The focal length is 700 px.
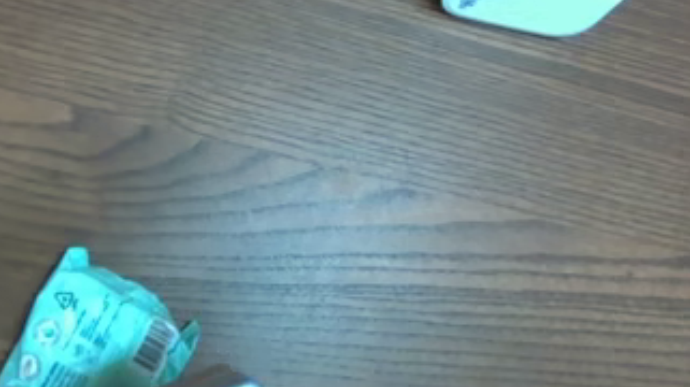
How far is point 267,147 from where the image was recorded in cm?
37.2

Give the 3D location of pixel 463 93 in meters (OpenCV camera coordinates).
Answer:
(0.065, -0.055, 0.405)

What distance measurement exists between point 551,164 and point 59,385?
29.1 centimetres

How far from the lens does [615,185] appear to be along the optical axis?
0.424 m

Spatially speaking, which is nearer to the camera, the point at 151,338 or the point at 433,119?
the point at 151,338

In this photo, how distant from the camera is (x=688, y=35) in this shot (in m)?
0.450

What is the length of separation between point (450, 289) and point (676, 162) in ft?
0.531

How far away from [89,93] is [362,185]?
15.1 cm

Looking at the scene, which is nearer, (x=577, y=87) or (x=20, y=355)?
(x=20, y=355)

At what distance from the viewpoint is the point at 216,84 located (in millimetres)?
368

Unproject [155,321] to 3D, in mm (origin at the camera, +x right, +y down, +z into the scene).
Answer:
(-91, 61, 325)

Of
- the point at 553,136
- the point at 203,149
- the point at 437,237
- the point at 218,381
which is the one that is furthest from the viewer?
the point at 553,136

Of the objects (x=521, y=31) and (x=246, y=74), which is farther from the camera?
(x=521, y=31)

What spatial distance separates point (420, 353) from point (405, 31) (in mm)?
178

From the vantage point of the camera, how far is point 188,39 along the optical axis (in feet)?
1.206

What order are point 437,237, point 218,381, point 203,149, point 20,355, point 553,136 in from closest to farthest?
point 218,381
point 20,355
point 203,149
point 437,237
point 553,136

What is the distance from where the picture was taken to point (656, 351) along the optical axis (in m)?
0.418

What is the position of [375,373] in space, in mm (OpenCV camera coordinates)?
(16, 96, 371)

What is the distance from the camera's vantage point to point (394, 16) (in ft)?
1.312

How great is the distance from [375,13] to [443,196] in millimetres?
108

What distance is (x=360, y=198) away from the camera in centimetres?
38.2

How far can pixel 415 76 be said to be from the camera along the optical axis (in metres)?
0.399

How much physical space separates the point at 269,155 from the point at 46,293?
0.133 m
